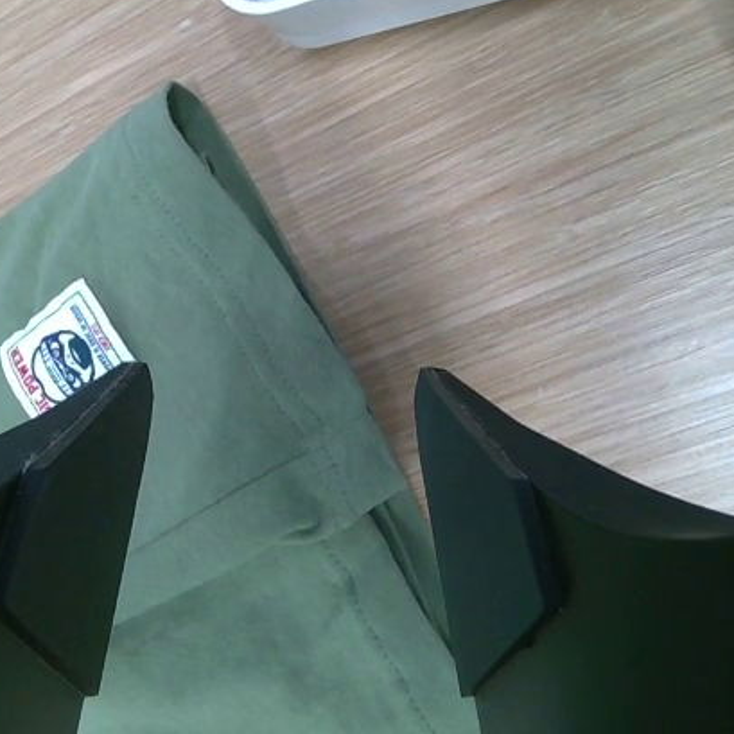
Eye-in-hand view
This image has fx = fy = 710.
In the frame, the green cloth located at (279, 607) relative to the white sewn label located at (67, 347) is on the right.
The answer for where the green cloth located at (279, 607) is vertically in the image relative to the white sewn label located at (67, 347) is down.
